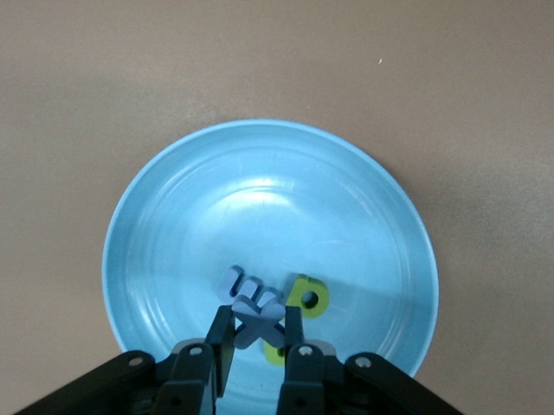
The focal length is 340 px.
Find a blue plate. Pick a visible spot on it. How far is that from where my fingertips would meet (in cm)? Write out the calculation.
Where the fingertips would meet: pixel (258, 337), depth ≈ 16.4 cm
Blue plate: pixel (280, 199), depth ≈ 20.6 cm
Ahead = object depth − fingertip depth = 20.6 − 16.4 = 4.2 cm
Right of the fingertips ≈ 1.1 cm
Down from the fingertips ≈ -7.0 cm
Straight-line distance = √(ahead² + right² + down²) = √(4.2² + 1.1² + (-7.0)²) = 8.2 cm
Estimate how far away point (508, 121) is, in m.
0.19
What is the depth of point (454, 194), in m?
0.20
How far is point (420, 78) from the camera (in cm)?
19.1
